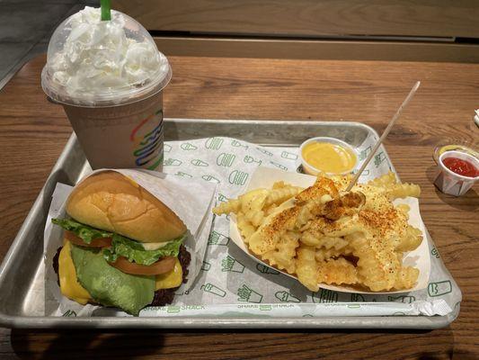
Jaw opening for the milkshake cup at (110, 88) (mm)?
86 mm.
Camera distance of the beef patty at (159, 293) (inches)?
13.6 in.
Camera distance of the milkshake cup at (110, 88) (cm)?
33.3 cm.
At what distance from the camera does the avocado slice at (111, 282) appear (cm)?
32.8 cm.
